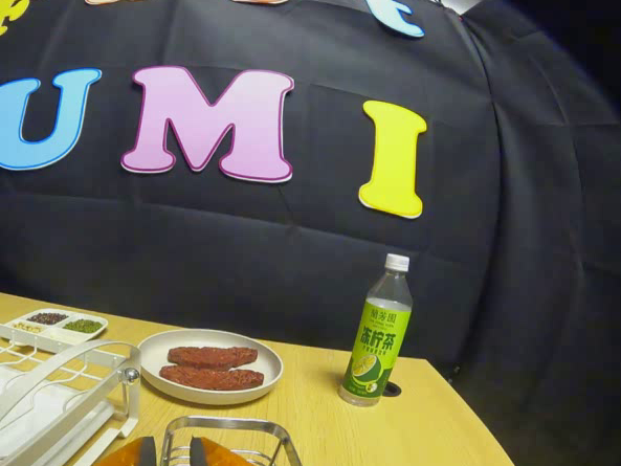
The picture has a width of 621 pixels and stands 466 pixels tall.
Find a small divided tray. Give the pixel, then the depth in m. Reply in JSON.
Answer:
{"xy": [59, 325], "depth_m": 0.399}

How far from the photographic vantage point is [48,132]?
1.870 feet

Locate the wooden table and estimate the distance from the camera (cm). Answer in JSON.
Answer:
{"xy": [419, 456], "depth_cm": 27.6}

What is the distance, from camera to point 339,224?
70.8 centimetres

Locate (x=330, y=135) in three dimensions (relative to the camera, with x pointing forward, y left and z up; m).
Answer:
(0.713, -0.057, 0.236)

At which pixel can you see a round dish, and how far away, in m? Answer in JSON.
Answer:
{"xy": [209, 367], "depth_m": 0.382}

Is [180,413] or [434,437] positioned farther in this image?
[434,437]

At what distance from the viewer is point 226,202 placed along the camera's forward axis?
0.65m

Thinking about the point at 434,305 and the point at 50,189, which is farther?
the point at 434,305

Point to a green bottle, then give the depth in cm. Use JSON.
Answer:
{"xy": [377, 333], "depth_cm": 38.6}

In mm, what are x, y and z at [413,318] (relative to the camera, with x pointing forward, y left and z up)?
(754, -249, -205)

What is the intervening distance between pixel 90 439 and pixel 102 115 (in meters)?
0.69

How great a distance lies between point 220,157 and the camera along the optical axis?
65.2 cm

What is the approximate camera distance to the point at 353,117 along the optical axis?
730 millimetres

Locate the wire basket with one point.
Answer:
(278, 450)

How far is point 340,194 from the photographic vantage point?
0.71m

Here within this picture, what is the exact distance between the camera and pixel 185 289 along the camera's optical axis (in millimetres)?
630

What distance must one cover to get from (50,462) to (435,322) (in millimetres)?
801

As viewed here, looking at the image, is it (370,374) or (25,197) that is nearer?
(370,374)

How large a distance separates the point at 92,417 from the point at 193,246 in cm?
44.9

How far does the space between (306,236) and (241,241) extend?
130 mm

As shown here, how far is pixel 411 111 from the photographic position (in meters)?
0.77
